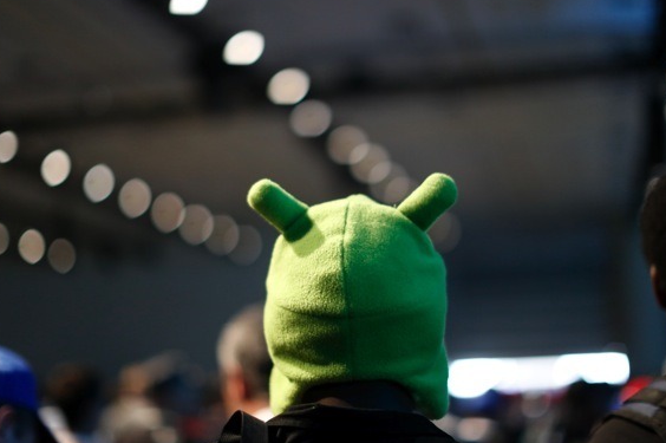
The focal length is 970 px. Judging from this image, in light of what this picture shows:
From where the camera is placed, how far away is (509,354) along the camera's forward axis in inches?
996

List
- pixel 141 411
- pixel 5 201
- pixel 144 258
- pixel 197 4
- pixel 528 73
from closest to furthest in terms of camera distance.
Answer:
pixel 141 411 → pixel 197 4 → pixel 528 73 → pixel 5 201 → pixel 144 258

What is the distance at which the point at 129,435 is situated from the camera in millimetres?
4448

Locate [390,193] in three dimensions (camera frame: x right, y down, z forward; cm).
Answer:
(89, -44, 1521)

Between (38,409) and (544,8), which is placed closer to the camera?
(38,409)

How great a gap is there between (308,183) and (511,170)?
3.06m

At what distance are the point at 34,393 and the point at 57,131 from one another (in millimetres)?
9704

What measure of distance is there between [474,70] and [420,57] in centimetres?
70

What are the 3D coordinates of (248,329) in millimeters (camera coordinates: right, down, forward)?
(-243, 310, 2813)

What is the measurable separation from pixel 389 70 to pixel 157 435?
690 cm

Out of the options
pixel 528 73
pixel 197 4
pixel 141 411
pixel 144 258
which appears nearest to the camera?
pixel 141 411

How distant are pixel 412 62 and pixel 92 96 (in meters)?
3.63

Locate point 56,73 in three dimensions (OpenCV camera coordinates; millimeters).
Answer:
(-2918, -1555, 10281)

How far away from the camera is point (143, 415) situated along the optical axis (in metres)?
4.93

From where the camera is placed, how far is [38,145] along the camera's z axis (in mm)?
12010

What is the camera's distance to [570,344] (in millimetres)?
24705

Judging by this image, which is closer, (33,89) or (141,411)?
(141,411)

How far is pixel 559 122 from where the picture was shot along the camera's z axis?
39.8 feet

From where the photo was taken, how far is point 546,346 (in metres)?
24.9

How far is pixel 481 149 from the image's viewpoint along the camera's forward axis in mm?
13235

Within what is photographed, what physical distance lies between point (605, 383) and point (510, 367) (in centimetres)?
2103

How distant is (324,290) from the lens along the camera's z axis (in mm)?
1417

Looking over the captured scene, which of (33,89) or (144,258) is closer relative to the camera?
(33,89)
